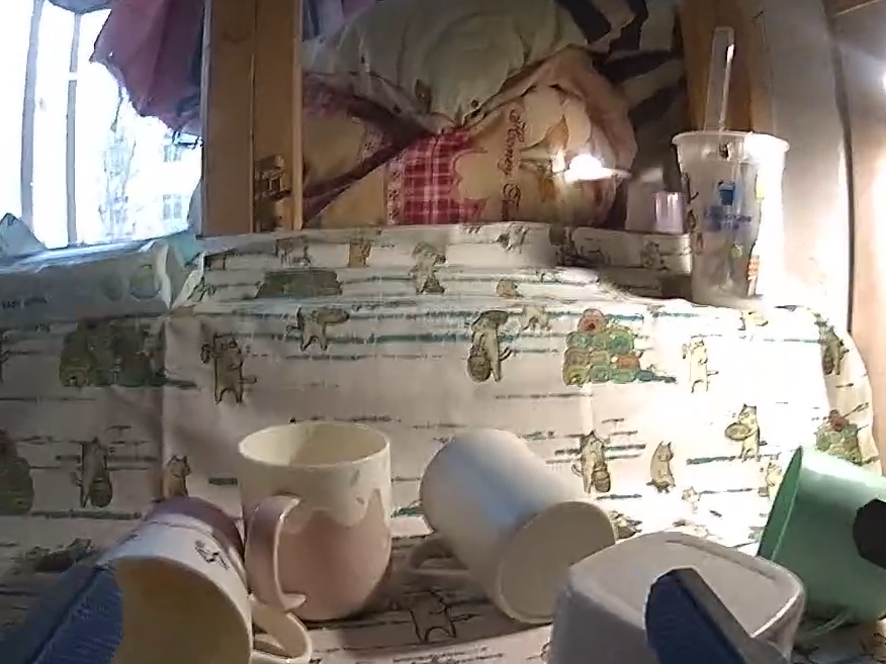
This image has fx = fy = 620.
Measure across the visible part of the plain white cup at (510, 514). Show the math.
Real size ~ 6.9 cm
Endpoints: (467, 567), (549, 469)
Size in pixels = sqrt((549 - 467)**2 + (567 - 469)**2) = 128 px
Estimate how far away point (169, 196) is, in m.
1.67
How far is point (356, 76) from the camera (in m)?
0.65
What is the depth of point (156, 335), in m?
0.45
